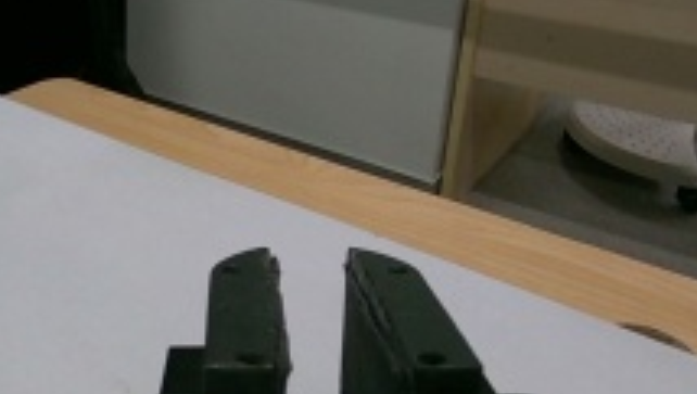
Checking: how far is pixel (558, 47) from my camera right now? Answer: 4.6 ft
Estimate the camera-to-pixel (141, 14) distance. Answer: 5.9 ft
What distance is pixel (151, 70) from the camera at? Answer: 6.0 ft
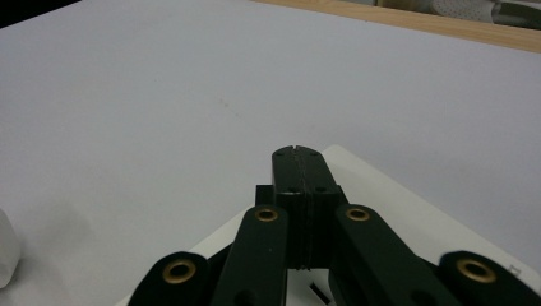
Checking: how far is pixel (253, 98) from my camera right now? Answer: 0.7 ft
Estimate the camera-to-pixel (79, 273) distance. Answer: 0.4 ft
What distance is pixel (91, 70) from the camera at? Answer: 0.8 ft
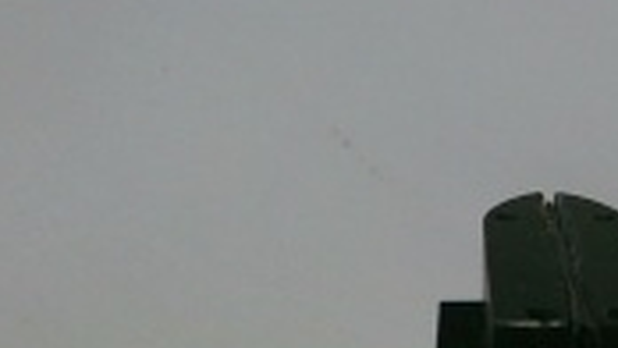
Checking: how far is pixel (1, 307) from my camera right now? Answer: 0.7 ft
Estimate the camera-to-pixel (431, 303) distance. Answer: 0.6 ft
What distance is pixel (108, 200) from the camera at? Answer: 0.7 ft
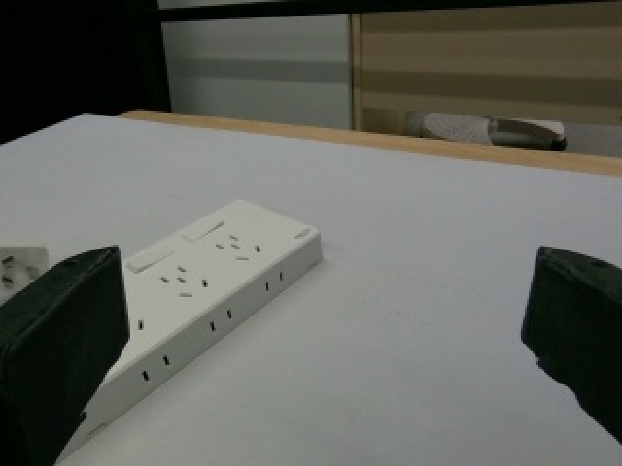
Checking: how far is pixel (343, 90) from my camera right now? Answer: 5.1 ft
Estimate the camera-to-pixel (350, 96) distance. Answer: 5.1 ft
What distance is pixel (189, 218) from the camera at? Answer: 1.2 ft
